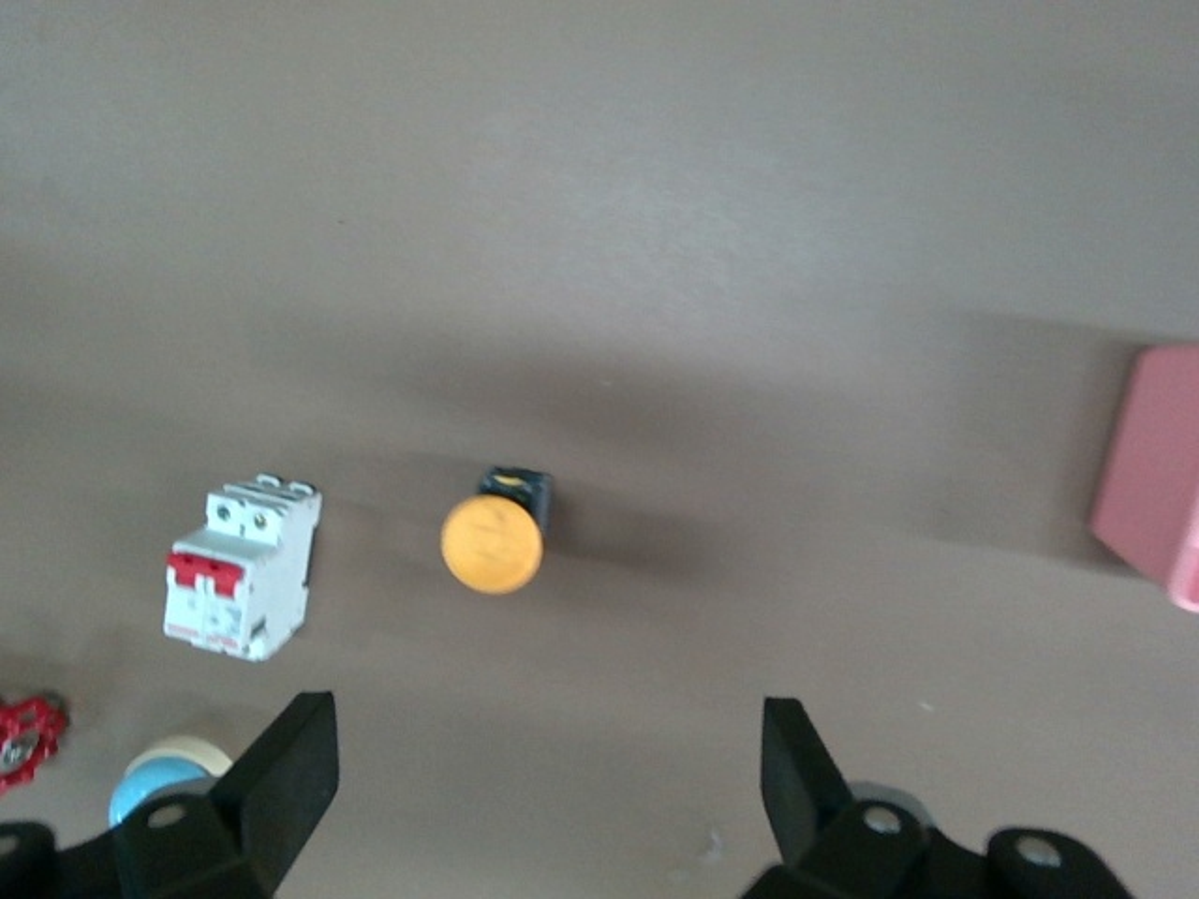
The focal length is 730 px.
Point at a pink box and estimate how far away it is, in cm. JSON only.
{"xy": [1158, 478], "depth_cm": 30.6}
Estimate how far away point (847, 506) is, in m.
0.358
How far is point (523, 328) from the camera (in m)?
0.349
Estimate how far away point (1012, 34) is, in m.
0.314
